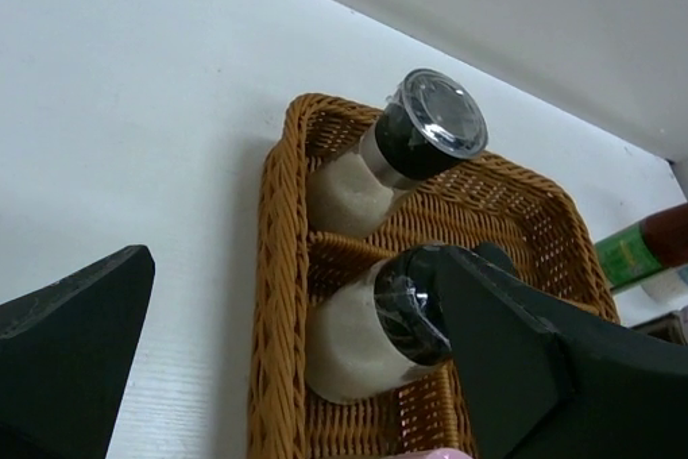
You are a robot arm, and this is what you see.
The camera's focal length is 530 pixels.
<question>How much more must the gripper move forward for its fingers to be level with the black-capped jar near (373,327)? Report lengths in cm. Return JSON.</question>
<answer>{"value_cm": 3.6}</answer>
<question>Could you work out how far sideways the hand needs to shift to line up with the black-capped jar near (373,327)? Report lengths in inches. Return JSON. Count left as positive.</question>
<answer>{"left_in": -1.5}</answer>
